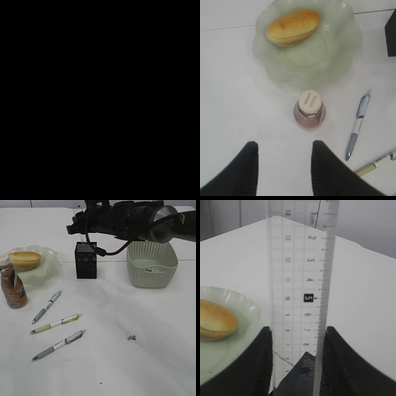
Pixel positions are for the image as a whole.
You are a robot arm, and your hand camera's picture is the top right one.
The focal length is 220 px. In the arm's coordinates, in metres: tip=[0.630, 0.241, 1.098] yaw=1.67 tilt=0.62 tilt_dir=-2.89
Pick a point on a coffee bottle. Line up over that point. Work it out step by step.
Coffee bottle: at (310, 110)
Where the gripper would land: (300, 154)
Offset right in the picture ≈ 0.019 m
Offset up in the picture ≈ 0.058 m
Picture right, in the arm's axes = (cos(yaw), sin(yaw)) = (cos(1.67), sin(1.67)) = (-0.099, 0.995)
Picture up, in the arm's axes = (-sin(yaw), cos(yaw)) = (-0.995, -0.099)
Move = offset right × picture right + offset up × picture up = 0.019 × (-0.099, 0.995) + 0.058 × (-0.995, -0.099) = (-0.060, 0.013) m
New position = tip + move = (0.630, 0.241) + (-0.060, 0.013) = (0.570, 0.254) m
Distance to move = √((-0.060)² + 0.013²) = 0.061 m
Lined up before moving (within 0.02 m)? 0.061 ≥ 0.02, so no
